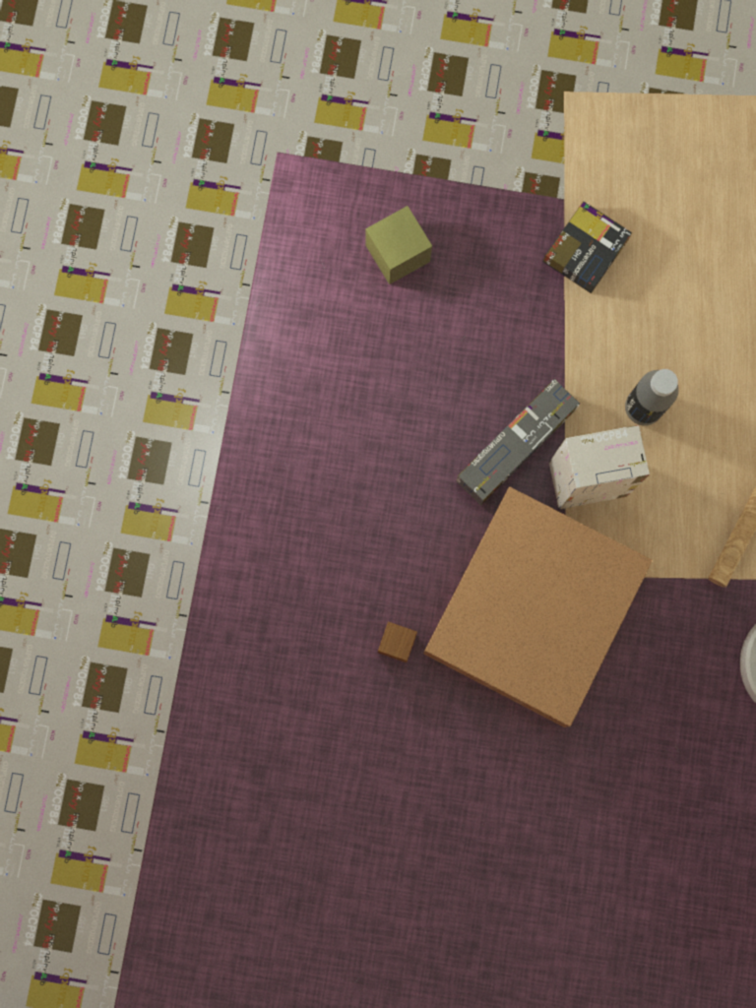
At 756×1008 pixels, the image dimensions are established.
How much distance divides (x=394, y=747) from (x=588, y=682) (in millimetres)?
252

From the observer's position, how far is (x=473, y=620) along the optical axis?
179.1 centimetres

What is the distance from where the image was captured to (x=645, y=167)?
6.388 ft

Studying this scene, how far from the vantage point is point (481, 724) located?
1.829m

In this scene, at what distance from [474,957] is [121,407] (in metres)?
1.263

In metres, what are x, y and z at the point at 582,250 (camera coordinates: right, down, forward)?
(0.262, -0.325, 1.897)

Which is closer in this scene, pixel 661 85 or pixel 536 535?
pixel 536 535

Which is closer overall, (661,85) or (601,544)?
(601,544)

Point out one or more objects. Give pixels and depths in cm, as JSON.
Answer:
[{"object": "bottle", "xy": [652, 397], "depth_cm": 178.4}]

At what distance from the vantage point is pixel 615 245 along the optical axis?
74.75 inches

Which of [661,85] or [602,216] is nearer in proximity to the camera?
[602,216]

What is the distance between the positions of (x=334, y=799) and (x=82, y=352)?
116.4 cm

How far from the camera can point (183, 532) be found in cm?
261.2

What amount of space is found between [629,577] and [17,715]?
4.036 feet

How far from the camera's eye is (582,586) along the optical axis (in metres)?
1.799

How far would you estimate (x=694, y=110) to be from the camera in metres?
1.961

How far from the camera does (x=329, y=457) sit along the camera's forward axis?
188.1cm

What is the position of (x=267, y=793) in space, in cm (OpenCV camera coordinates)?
(-13.6, 35.5, 181.3)
